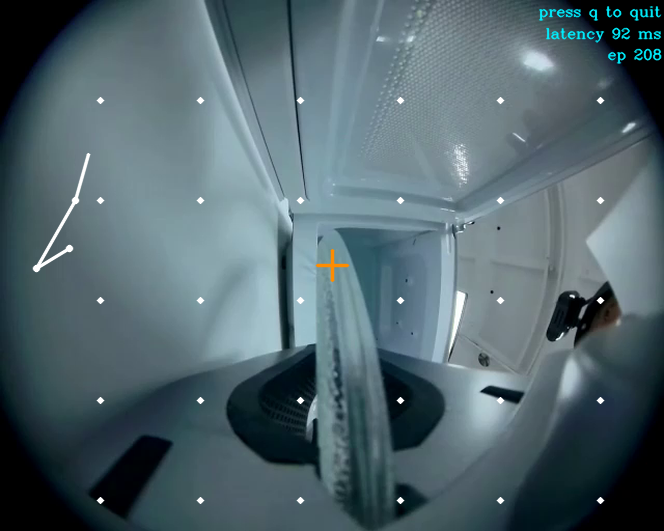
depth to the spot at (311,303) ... 18.0 centimetres
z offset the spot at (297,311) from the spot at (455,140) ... 11.2 centimetres
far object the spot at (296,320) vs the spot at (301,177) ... the spot at (296,320)
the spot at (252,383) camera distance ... 5.7 centimetres
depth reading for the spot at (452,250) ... 19.6 centimetres
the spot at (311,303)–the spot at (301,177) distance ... 13.2 centimetres
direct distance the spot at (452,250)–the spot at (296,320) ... 23.7 centimetres
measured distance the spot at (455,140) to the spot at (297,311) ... 21.0 centimetres
